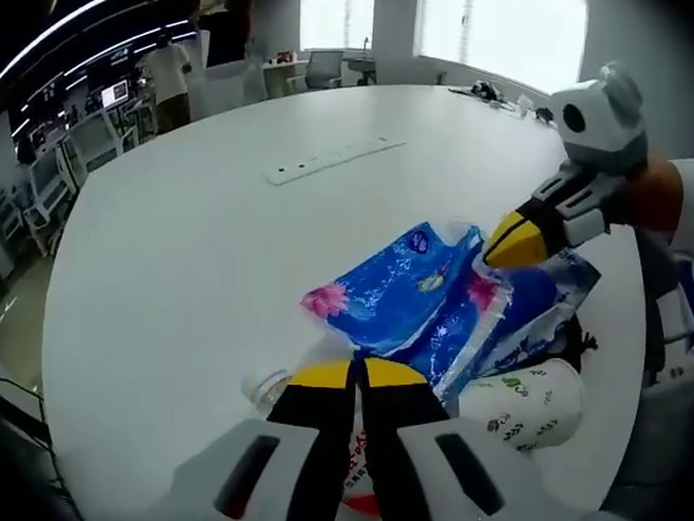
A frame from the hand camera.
In three-dimensional space, how far apart are the surface at (222, 330) and the surface at (314, 52) (inches)? Format: JSON
=> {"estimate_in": 128.2}
which of the surface at (179, 278) and the surface at (563, 371) does the camera see from farther away
Format: JSON
=> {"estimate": "surface at (179, 278)"}
How much is the distance from the surface at (179, 278) to the surface at (563, 371) (inches)? Format: JSON
=> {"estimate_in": 13.5}
Ranking the surface at (404, 247) and the surface at (353, 339) by distance from the camera, which comes out farther? Format: JSON
=> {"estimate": "surface at (404, 247)"}
What depth would a depth sensor at the camera report for the surface at (222, 330) (inches)? Format: JSON
=> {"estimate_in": 7.8}
